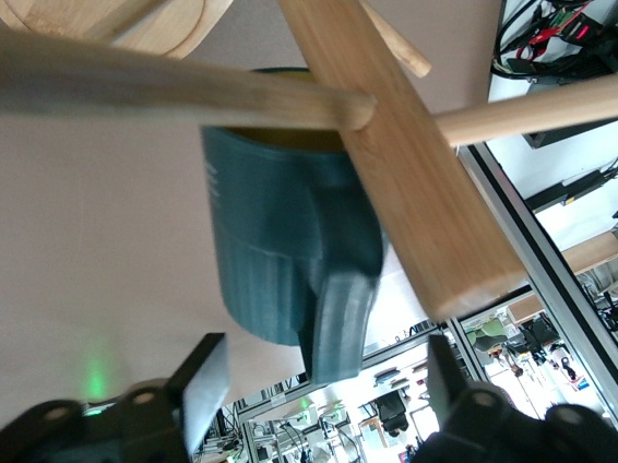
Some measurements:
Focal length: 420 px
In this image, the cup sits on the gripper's left.
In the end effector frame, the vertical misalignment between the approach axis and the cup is 0.05 m up.
